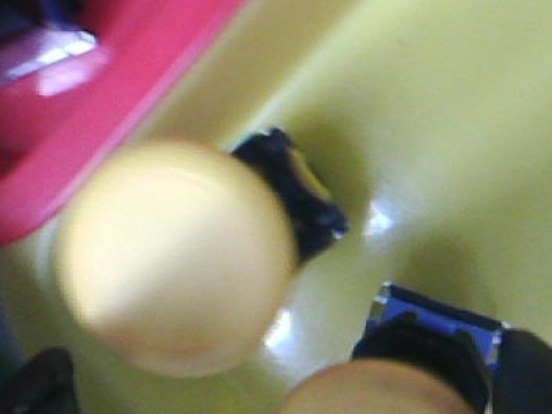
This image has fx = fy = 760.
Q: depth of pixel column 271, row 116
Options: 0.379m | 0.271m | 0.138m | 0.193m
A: 0.193m
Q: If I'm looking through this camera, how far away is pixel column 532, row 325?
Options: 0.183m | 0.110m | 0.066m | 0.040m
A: 0.183m
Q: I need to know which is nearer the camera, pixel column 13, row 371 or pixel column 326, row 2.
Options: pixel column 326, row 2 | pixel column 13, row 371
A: pixel column 13, row 371
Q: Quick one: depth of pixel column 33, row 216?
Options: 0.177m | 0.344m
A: 0.177m
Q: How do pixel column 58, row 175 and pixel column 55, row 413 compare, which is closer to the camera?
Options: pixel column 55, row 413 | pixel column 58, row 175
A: pixel column 55, row 413
